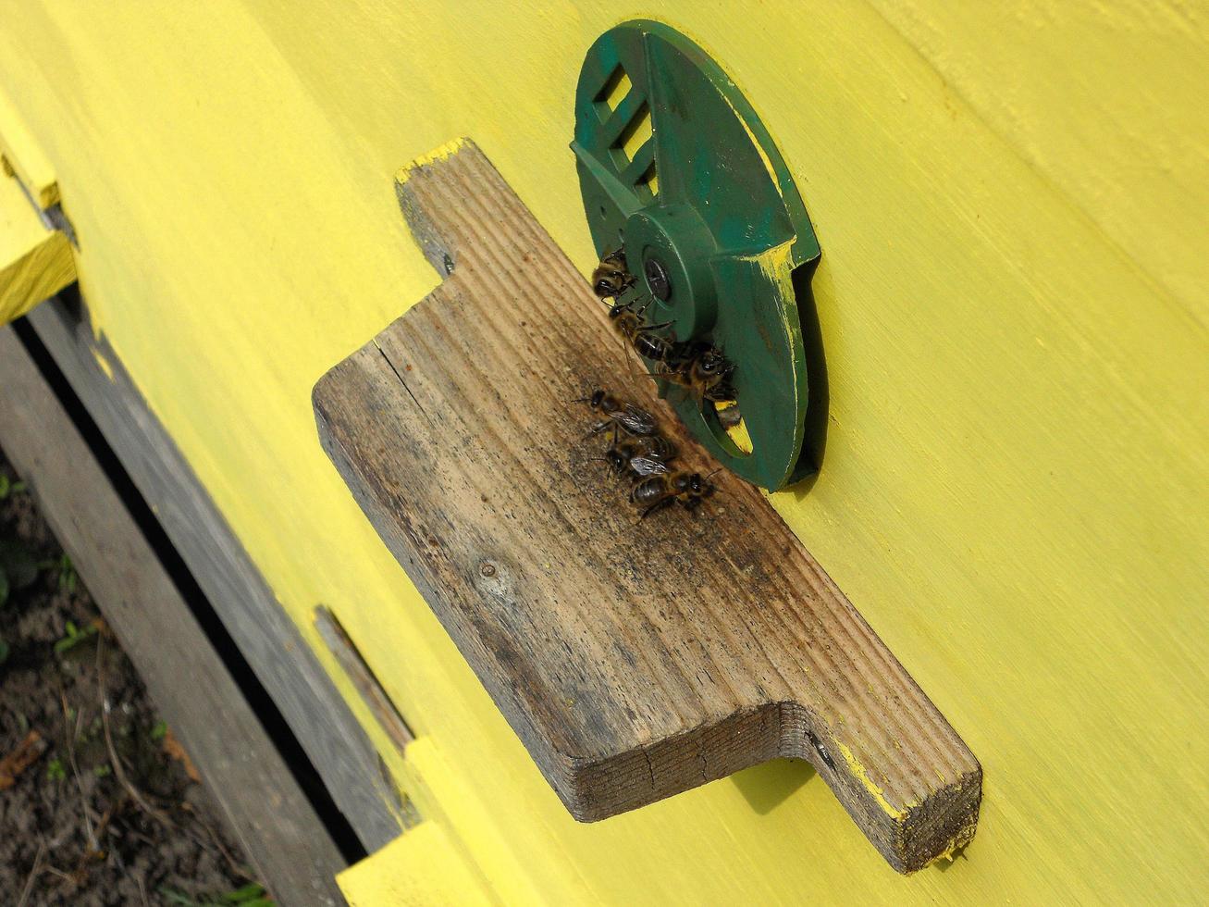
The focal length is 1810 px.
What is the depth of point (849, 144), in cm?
24.0
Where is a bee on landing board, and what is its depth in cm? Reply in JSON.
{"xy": [638, 454], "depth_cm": 29.3}
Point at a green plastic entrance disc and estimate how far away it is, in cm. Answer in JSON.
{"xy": [701, 231], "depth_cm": 26.9}
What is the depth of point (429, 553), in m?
0.295
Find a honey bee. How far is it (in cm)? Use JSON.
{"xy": [670, 490], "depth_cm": 29.4}
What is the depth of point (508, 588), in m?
0.290
